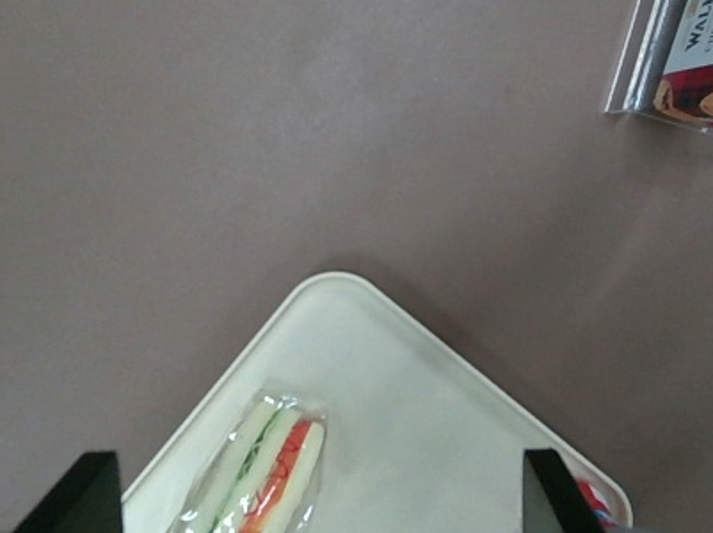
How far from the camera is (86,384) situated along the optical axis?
0.429 metres

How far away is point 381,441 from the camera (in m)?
0.424

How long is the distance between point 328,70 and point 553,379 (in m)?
0.230

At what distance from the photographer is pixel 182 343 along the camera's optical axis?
0.423 m

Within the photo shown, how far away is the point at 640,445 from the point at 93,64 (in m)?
0.403

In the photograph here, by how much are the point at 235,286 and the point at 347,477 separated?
5.30 inches

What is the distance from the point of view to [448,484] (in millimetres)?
427

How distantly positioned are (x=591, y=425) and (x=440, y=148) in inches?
7.62

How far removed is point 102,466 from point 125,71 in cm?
31.7

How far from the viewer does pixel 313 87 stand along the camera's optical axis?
0.396 metres

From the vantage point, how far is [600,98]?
39.2 centimetres

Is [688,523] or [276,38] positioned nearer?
[276,38]

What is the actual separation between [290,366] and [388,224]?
10.4 centimetres

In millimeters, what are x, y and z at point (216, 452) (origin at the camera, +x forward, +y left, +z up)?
(430, 86, -114)

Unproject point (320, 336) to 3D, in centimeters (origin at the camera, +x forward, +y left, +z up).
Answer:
(41.6, 2.1, -4.2)

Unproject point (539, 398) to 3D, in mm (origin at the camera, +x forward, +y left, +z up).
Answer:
(421, -112, -80)

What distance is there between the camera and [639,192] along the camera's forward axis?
0.401 meters

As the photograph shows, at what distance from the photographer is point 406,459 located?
0.426m

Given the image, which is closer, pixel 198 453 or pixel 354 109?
pixel 354 109

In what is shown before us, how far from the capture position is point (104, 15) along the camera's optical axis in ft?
1.289
